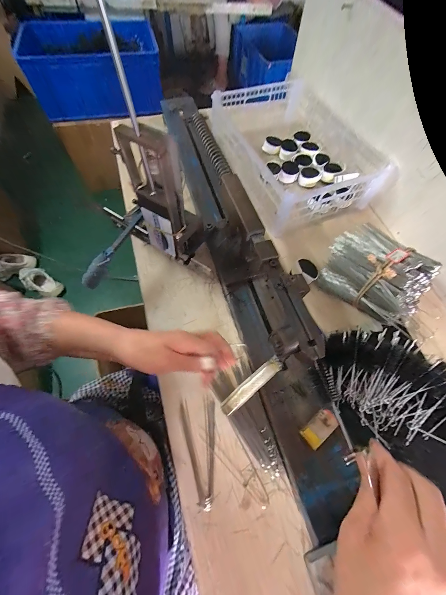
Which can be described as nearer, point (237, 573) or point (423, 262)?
point (237, 573)

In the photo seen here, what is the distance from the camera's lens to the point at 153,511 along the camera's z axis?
0.248 metres

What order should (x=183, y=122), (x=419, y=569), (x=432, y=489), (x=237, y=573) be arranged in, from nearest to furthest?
1. (x=419, y=569)
2. (x=432, y=489)
3. (x=237, y=573)
4. (x=183, y=122)

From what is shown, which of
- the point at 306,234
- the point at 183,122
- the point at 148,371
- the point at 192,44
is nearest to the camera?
the point at 148,371

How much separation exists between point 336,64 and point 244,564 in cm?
96.8

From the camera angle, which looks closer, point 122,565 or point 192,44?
point 122,565

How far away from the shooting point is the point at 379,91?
0.478 meters

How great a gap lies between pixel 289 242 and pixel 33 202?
1339mm

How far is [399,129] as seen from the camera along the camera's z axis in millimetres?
458

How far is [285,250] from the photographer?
0.592 metres

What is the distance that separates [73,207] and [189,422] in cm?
124.8

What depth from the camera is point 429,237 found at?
1.587 ft

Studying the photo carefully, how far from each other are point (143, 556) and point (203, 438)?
166 mm

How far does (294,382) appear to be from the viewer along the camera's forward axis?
0.373m

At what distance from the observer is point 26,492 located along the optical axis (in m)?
0.153

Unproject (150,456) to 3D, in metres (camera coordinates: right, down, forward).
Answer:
(-0.094, 0.206, 0.301)

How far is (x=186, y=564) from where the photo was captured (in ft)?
1.076

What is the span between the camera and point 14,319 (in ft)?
0.900

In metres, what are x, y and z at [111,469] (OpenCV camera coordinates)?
(-0.110, 0.170, 0.230)

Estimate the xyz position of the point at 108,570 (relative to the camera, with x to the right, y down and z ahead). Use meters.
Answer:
(-0.086, 0.204, 0.174)

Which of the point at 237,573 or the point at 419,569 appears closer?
the point at 419,569

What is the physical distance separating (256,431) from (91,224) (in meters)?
1.258

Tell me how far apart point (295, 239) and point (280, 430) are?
433 millimetres
